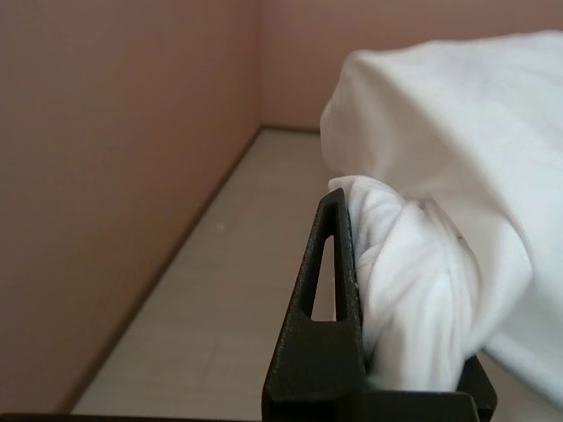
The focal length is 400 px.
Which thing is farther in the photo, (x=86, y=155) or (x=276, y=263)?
(x=276, y=263)

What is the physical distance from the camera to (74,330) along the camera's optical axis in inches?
36.47

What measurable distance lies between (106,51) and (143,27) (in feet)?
0.589

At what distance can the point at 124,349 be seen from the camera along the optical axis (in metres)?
1.130

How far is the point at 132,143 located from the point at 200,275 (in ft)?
1.730

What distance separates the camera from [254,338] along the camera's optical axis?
3.828 feet

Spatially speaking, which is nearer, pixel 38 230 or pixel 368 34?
pixel 38 230

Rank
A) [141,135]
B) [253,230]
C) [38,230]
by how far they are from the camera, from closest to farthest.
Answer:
1. [38,230]
2. [141,135]
3. [253,230]

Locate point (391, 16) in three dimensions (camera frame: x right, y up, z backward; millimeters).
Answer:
(620, 1080, -2159)

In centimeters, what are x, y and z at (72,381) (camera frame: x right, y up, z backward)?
(-46.9, -38.8, -93.9)

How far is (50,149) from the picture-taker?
80.7cm

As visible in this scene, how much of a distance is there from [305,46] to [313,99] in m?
0.312

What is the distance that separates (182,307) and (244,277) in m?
0.237

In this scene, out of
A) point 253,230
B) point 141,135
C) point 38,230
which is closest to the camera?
point 38,230

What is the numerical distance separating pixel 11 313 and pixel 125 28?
681 millimetres

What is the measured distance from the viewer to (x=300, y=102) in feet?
8.192

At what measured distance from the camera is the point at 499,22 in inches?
81.57

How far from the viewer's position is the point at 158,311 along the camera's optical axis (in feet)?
4.119

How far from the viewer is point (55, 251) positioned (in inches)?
33.38

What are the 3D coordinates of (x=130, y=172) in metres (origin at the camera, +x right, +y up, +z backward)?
(-0.391, 0.102, -1.092)

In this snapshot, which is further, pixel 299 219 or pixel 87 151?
pixel 299 219

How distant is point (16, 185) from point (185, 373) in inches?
24.06

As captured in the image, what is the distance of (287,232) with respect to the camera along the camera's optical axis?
1661 mm
